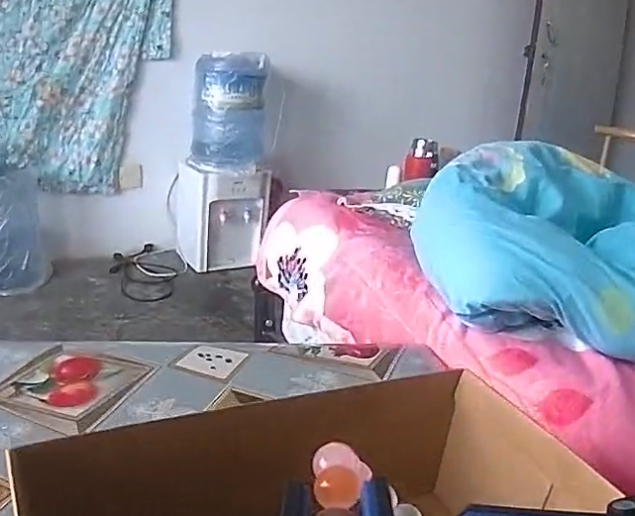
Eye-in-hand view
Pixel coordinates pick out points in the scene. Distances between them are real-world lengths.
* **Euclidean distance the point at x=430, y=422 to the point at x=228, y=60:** 1.79 m.
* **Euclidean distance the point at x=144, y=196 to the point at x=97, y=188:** 0.19 m.
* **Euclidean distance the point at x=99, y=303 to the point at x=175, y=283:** 0.30 m.
